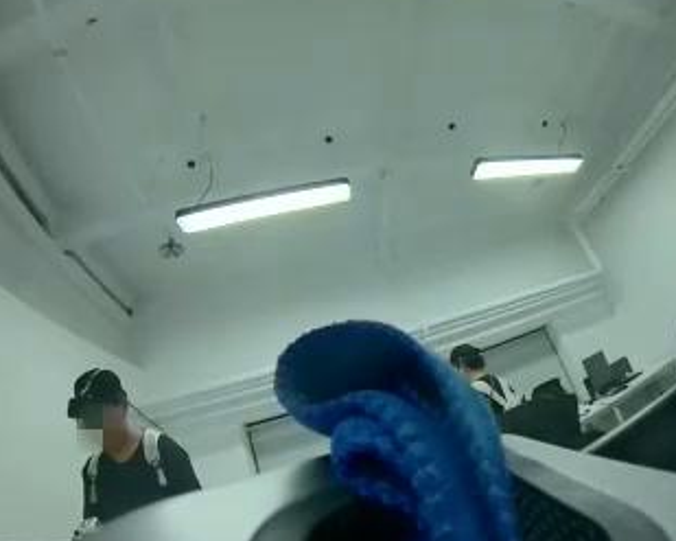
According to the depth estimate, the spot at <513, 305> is 3.07 meters from the camera.
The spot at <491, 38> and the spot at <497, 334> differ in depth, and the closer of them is the spot at <491, 38>.
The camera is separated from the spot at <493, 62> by 2.15 meters.
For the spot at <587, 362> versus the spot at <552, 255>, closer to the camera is the spot at <587, 362>.
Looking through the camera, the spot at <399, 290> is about 3.40 meters away.
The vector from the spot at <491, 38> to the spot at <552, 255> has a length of 2.62 meters.
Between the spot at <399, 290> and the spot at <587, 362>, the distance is 2.24 meters.
